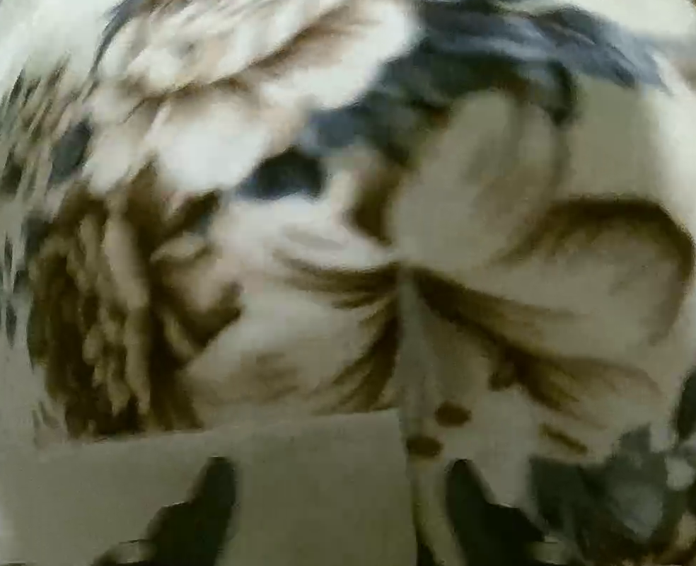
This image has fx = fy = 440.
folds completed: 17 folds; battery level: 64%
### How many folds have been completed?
17 folds have been completed.

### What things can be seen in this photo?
A floral-patterned fabric, a plain pale flat piece with a straight edge, and two dark gripper fingers are in view.

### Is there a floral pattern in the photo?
Yes, large flowers are printed across the fabric.

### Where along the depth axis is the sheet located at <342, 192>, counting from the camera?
11.7 cm

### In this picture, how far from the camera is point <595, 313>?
9.1 cm

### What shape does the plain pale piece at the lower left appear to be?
It looks rectangular, with straight edges and a square corner.

